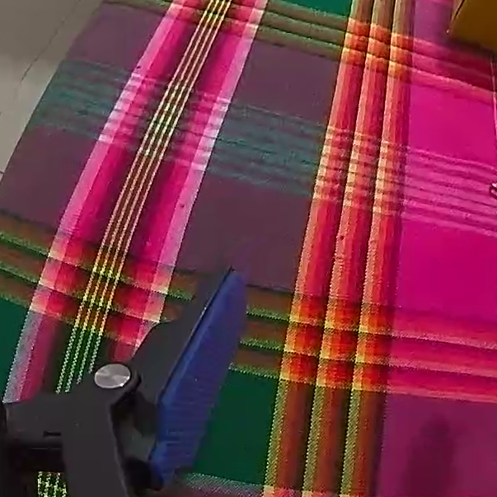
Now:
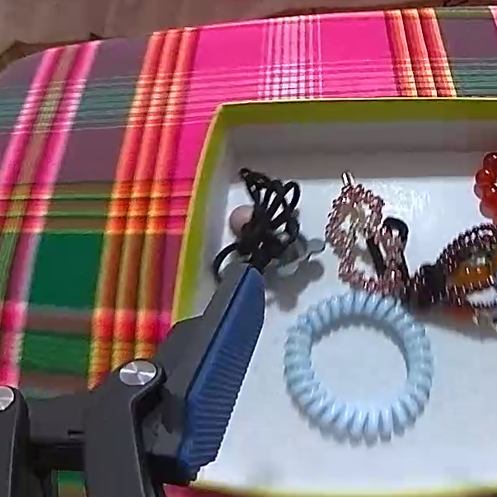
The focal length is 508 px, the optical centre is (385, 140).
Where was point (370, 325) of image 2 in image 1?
out of view
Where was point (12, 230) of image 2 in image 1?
out of view
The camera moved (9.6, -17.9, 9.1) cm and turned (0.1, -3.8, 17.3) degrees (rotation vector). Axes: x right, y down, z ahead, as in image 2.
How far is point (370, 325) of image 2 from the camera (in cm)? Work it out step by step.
Same point in image 1: out of view, so can't triangulate
Estimated depth ≈ 18.3 cm
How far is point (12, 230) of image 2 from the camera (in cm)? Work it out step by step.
Same point in image 1: out of view, so can't triangulate
Estimated depth ≈ 19.5 cm
